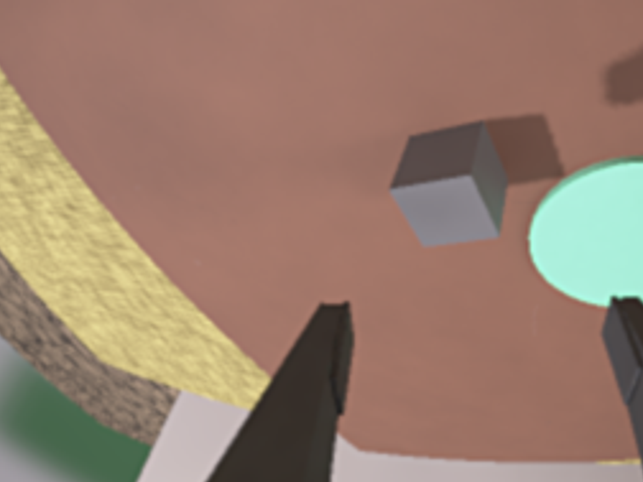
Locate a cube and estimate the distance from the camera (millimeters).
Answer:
(450, 184), 158 millimeters

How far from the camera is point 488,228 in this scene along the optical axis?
0.546ft

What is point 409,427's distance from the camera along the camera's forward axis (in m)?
0.41

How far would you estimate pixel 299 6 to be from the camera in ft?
0.53

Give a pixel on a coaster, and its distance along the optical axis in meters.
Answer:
(636, 230), 0.175 meters

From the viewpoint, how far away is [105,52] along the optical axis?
21.0cm

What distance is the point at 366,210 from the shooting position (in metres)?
0.22

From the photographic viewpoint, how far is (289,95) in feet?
0.63
